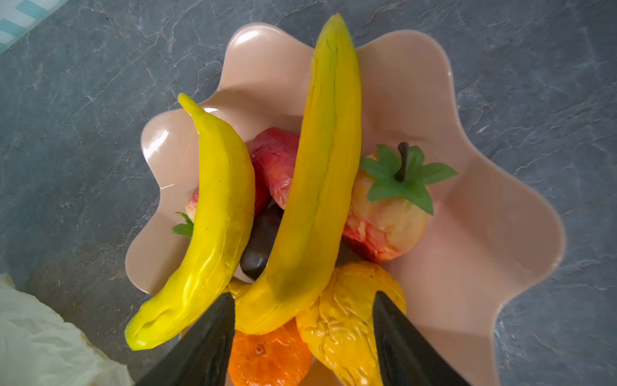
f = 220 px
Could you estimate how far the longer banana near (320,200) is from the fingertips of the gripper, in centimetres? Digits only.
4.6
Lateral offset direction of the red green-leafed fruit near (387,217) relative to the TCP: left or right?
right
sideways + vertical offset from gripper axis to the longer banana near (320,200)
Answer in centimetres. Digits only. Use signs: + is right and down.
(+0.7, -3.7)
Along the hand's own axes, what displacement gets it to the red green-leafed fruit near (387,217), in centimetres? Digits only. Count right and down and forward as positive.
(+4.4, -2.4, +3.3)
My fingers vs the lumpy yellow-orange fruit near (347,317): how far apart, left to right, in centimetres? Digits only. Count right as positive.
+2.3
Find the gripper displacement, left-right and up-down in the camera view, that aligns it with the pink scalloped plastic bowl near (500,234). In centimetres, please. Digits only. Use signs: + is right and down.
(+9.7, -2.1)
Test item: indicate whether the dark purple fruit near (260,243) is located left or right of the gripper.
left
